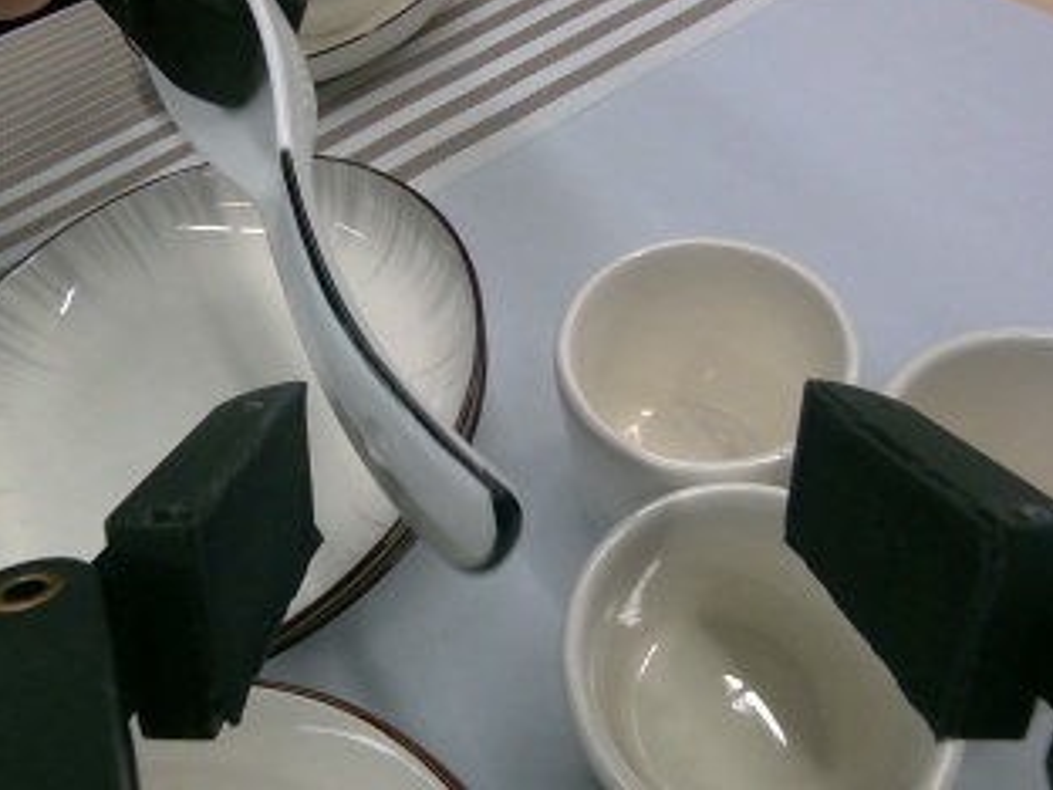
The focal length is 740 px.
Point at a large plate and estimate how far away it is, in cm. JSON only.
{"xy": [133, 325], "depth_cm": 26.3}
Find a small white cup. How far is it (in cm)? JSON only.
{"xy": [703, 325], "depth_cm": 18.7}
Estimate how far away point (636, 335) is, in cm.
18.7
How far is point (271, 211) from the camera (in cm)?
11.9
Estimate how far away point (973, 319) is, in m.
0.22
